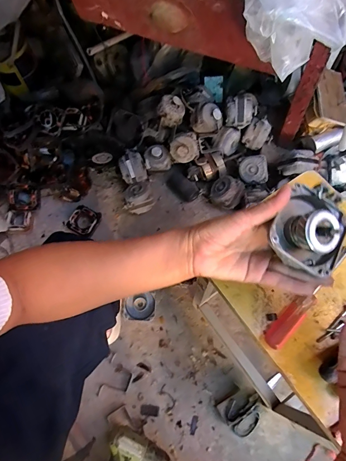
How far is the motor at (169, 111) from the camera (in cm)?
94.0
